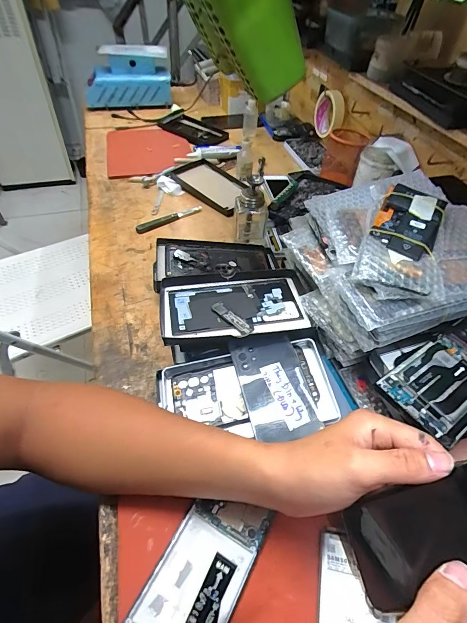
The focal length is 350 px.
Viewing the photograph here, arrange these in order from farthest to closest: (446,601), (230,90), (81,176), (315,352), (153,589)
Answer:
(81,176)
(230,90)
(315,352)
(153,589)
(446,601)

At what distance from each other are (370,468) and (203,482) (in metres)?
0.13

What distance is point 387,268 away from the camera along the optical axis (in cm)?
34.3

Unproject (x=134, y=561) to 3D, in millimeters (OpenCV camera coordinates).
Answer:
(-84, 213, 296)

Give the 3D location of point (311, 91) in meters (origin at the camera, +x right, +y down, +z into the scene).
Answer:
(0.195, -0.553, 0.873)

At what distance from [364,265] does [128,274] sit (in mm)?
353

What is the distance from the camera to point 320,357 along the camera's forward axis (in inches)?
16.19

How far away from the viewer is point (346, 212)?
405 mm

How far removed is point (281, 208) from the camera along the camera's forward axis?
0.64 m

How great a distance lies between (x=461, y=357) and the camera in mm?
350

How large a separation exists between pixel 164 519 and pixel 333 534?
0.499 ft

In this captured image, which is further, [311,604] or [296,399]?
[296,399]

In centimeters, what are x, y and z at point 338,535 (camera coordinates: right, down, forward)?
(9.3, 19.9, 31.0)

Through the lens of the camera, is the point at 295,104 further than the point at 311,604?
Yes

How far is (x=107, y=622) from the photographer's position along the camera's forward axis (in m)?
0.27

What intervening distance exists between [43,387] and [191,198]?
1.565ft

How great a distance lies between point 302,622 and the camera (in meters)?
0.28

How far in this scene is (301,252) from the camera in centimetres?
42.5

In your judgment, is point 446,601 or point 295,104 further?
point 295,104

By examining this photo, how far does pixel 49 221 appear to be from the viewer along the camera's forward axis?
1669mm

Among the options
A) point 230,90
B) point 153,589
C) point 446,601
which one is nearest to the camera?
point 446,601

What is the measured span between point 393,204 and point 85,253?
0.83 metres

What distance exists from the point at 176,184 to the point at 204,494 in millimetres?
593
